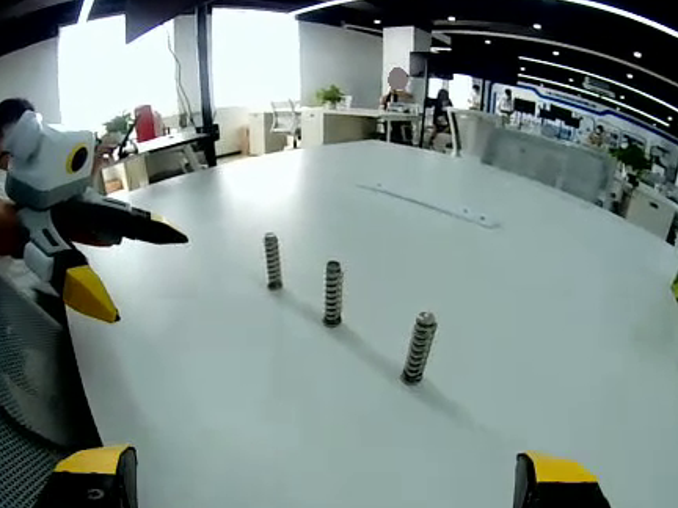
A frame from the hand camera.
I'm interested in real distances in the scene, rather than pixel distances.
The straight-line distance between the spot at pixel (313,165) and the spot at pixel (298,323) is 64.5 centimeters.
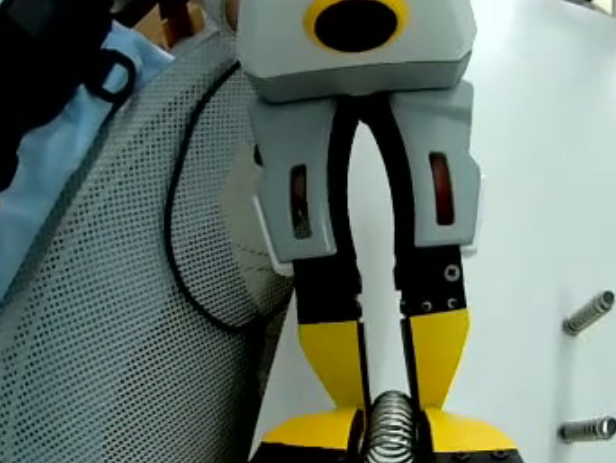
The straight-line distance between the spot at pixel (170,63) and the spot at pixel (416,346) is 22.7 centimeters.
